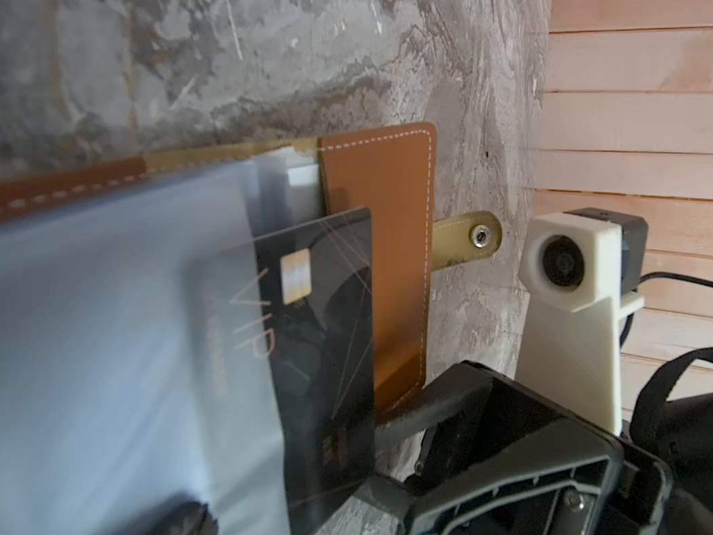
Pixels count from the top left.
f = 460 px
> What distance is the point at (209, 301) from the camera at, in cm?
9.4 cm.
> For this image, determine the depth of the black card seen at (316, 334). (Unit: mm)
123 mm.
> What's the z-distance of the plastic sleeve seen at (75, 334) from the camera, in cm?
7.5 cm.
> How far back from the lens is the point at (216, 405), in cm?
10.0 cm.
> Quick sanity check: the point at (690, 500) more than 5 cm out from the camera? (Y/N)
Y.
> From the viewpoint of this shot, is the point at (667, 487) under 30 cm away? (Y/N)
Y.
